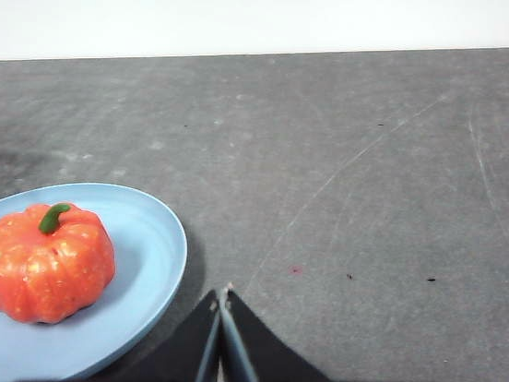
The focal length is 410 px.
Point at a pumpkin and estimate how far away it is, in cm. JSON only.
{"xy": [46, 262], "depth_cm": 23.7}
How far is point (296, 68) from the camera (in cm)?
64.4
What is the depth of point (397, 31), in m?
0.68
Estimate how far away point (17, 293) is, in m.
0.24
